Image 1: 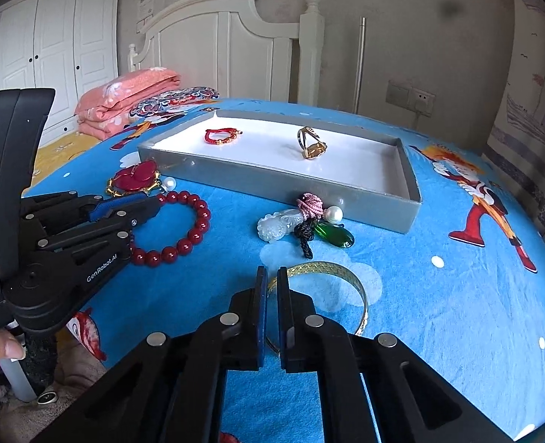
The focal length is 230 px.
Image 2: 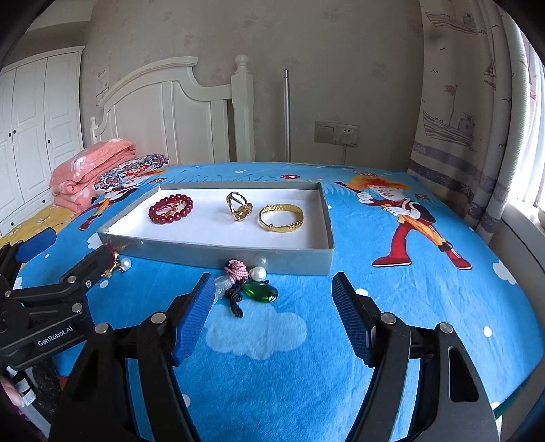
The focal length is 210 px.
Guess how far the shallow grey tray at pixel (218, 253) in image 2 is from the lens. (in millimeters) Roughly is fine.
189
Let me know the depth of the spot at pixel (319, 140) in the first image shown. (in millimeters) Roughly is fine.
254
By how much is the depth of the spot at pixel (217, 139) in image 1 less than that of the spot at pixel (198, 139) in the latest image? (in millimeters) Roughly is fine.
606
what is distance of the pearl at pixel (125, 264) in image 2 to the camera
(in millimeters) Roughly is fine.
192
